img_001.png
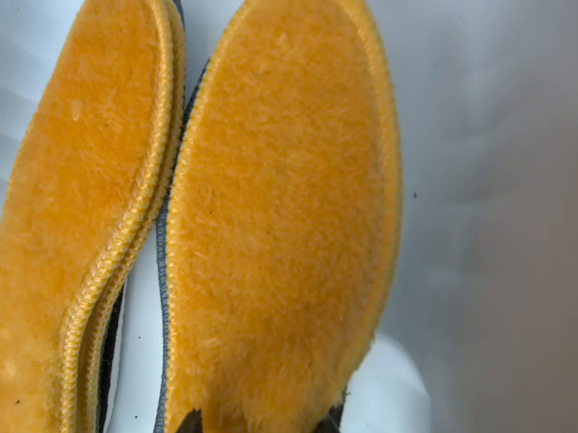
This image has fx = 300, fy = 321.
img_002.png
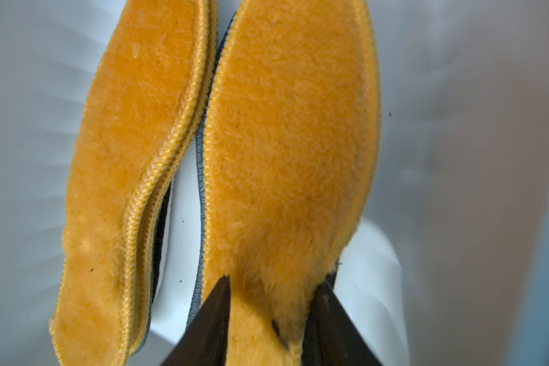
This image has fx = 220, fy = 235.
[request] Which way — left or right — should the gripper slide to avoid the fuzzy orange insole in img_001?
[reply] Right.
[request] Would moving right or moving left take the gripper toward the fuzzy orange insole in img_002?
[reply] Left.
